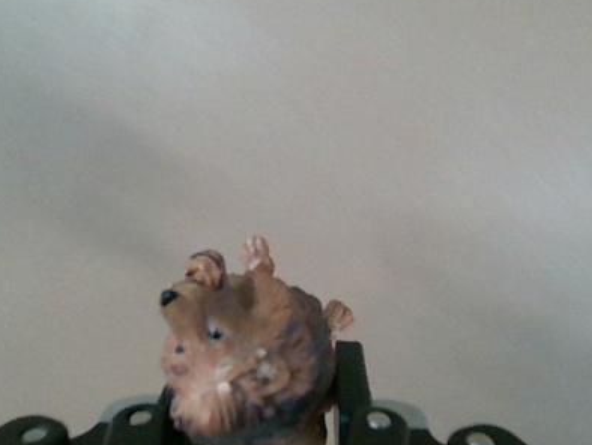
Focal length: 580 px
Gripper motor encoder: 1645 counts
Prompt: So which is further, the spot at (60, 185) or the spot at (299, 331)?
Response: The spot at (60, 185).

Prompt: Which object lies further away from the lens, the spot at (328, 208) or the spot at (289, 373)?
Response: The spot at (328, 208).

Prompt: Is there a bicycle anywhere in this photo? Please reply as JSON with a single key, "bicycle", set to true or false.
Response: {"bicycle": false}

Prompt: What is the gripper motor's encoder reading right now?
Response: The gripper motor encoder reads 1645 counts.

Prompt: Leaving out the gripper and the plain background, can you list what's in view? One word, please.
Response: Figurine

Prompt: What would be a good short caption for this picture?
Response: Furry brown animal figurine

